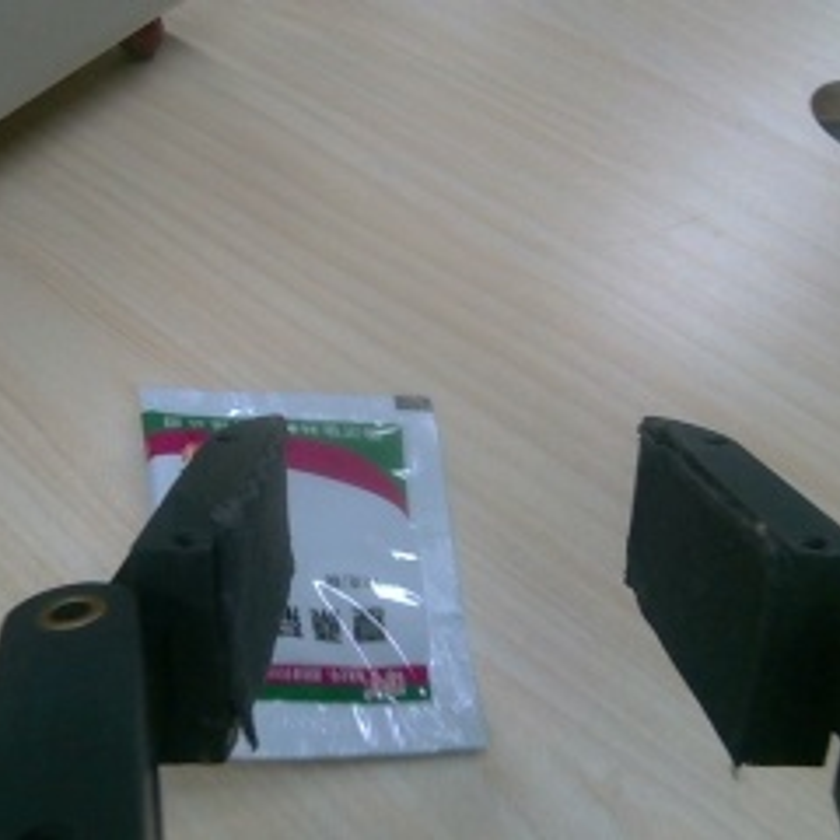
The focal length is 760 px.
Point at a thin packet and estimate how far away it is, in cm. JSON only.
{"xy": [369, 691], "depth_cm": 14.9}
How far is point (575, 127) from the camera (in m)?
0.259
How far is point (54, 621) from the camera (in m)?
0.066
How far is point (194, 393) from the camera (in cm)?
17.9
